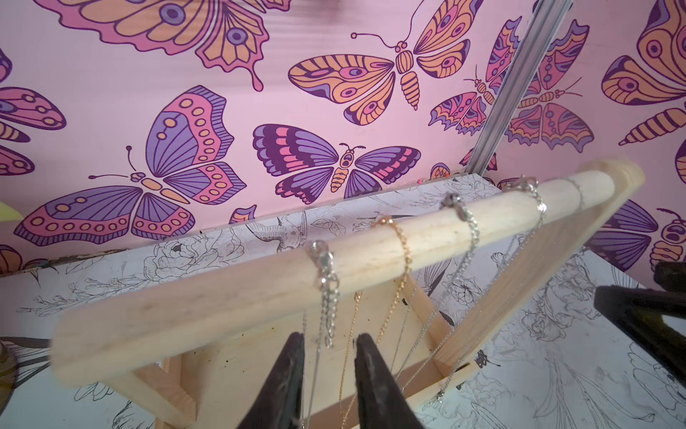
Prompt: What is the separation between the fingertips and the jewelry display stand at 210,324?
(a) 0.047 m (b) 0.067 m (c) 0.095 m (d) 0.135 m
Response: (a) 0.047 m

